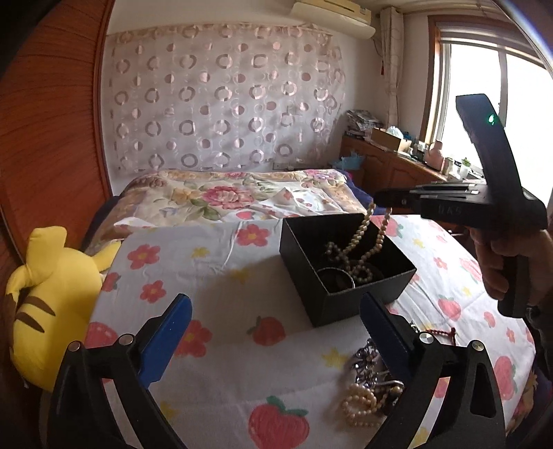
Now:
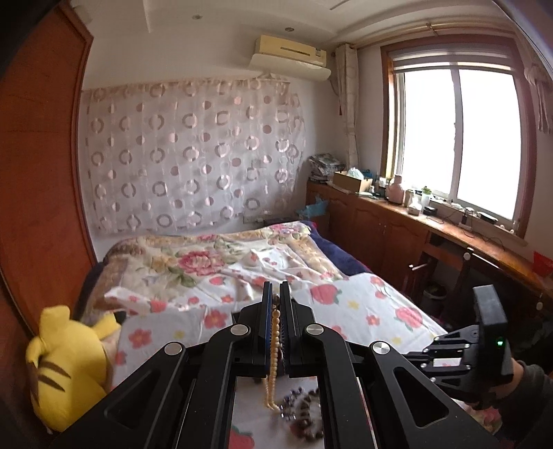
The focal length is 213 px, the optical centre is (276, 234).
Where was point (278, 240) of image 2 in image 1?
[312, 184]
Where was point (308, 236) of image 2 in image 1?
[345, 184]
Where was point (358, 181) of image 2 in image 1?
[398, 140]
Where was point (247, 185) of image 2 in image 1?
[281, 131]
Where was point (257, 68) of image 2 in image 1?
[298, 17]
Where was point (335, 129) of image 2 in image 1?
[375, 88]
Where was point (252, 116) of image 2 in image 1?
[291, 62]
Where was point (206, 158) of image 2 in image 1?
[239, 99]
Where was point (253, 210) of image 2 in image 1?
[284, 157]
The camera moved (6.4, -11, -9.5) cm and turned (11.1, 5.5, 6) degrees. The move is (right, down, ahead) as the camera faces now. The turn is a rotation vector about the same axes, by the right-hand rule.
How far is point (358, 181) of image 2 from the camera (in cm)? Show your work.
Same point in image 1: (398, 140)
Lens distortion: too large to triangulate
Depth by eye ≈ 175.5 cm
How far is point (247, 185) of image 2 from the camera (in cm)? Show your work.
Same point in image 1: (281, 131)
Lens distortion: too large to triangulate
Depth by eye ≈ 214.6 cm
